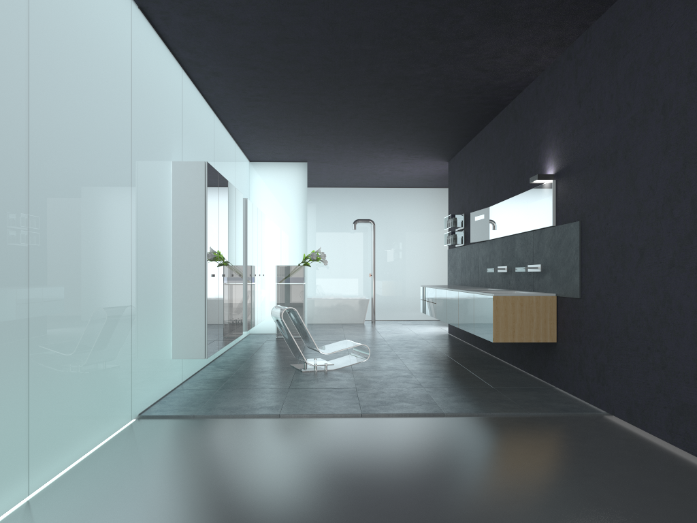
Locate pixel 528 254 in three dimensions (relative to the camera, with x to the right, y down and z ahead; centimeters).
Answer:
(235, -26, 787)

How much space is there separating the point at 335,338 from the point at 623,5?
838 centimetres

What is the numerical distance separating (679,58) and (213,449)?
14.9ft

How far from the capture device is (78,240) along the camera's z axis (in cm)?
427

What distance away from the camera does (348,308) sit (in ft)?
52.3

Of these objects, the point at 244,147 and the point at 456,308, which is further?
the point at 244,147

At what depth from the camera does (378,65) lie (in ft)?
23.5

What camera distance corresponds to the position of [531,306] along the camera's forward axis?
6.91 m

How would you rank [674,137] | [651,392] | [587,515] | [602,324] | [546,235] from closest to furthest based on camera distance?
[587,515]
[674,137]
[651,392]
[602,324]
[546,235]

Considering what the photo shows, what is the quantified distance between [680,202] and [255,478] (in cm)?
363

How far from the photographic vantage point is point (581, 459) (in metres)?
4.32

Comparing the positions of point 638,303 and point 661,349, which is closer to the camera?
point 661,349

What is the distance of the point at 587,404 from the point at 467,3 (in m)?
4.05

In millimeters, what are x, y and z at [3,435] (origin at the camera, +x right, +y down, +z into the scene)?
(-1881, 876, 3287)

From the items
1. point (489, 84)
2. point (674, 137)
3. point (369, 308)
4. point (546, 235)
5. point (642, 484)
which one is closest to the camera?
point (642, 484)

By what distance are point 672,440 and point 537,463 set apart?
1197 mm

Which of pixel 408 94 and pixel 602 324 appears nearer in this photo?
pixel 602 324

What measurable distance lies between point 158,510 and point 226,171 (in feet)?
25.1

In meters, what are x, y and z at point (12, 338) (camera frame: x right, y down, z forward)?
(-1.88, 0.36, 3.39)

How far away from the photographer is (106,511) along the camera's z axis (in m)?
3.37

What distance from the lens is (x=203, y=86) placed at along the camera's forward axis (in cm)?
796

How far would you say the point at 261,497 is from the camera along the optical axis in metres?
3.58

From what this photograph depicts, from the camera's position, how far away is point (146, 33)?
585cm
